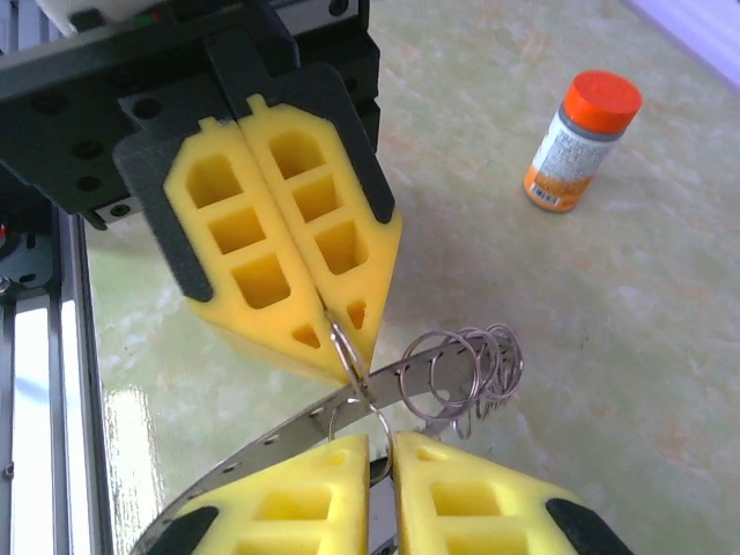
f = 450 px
Planning a pinch grasp: is the orange-capped bottle at x=602, y=101 narrower than the 2cm finger gap? No
What depth would a depth sensor at the camera report for the white label at x=567, y=156? Answer in a sentence. From the viewpoint of this photo, the white label at x=567, y=156 is 35.3cm away.
